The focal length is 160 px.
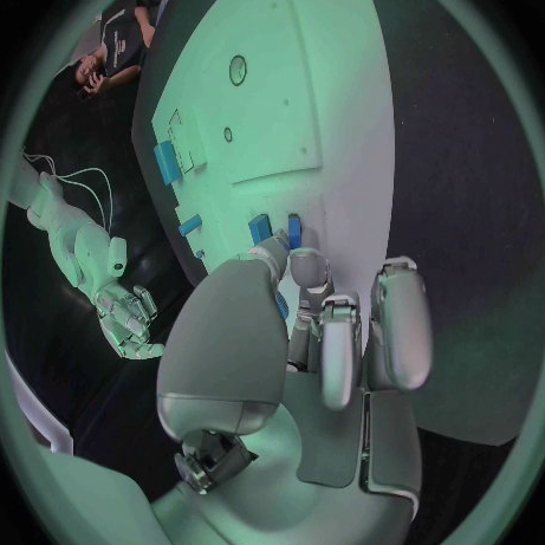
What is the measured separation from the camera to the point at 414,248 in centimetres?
8.7

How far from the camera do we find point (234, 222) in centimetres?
20.0

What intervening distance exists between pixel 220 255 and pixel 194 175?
11.7 centimetres

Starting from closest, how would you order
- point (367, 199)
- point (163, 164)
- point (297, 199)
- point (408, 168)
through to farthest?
point (408, 168)
point (367, 199)
point (297, 199)
point (163, 164)

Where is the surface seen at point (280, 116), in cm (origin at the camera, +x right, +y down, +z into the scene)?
(0.5, -9.0, 9.4)

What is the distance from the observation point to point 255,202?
0.503 ft

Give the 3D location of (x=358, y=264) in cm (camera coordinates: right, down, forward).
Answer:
(7.2, -0.6, 12.1)

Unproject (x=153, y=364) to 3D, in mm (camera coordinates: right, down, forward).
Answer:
(-692, 419, 711)

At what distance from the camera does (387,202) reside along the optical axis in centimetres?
8.5

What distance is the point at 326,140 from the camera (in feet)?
0.293

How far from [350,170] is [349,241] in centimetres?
4.5

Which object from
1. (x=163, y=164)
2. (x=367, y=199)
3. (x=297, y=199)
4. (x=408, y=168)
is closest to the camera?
(x=408, y=168)

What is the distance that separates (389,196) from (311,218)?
60mm

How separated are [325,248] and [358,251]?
0.029 metres

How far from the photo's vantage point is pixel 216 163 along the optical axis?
0.169 metres

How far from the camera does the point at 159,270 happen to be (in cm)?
97.0

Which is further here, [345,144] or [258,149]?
[258,149]

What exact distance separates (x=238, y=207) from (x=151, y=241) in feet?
3.325

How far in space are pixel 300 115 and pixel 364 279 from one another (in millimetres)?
115

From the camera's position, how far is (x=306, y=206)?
12.0 cm

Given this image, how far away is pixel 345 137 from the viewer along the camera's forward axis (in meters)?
0.081

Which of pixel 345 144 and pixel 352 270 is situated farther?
pixel 352 270
